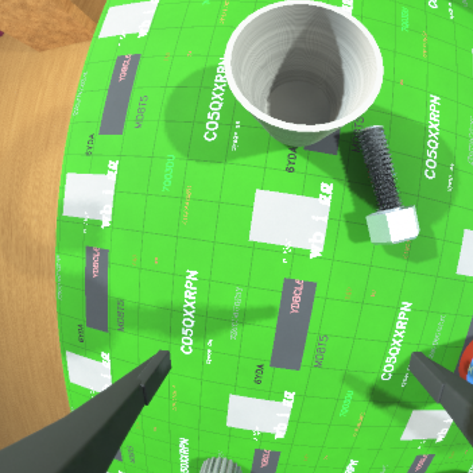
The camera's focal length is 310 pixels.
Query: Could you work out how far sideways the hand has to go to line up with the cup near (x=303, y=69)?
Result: 0.012 m to the right.
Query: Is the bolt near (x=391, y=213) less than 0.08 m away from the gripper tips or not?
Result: No.
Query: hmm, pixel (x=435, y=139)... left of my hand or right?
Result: Right.
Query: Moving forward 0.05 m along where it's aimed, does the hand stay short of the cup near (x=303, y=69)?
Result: Yes.
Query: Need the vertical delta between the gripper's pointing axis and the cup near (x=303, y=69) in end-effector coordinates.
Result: 0.158 m up.
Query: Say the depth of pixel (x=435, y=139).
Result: Approx. 0.191 m.
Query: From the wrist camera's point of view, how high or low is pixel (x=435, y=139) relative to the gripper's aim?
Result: 0.121 m up.
